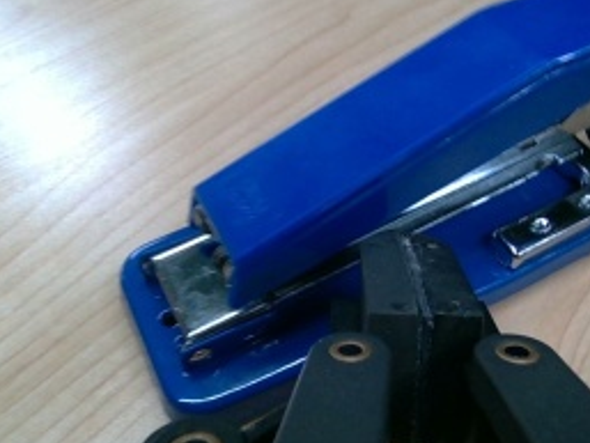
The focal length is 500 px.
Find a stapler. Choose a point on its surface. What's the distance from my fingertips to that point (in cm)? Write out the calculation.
Where the fingertips would meet: at (395, 275), depth ≈ 11.2 cm
Stapler: at (441, 154), depth ≈ 9.8 cm
Forward = object depth − fingertip depth = 9.8 − 11.2 = -1.4 cm
Right of the fingertips ≈ 0.8 cm
Down from the fingertips ≈ -2.4 cm
Straight-line distance = √(forward² + right² + down²) = √((-1.4)² + 0.8² + (-2.4)²) = 2.9 cm
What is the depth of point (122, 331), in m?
0.120
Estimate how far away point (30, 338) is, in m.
0.118
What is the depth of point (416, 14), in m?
0.215
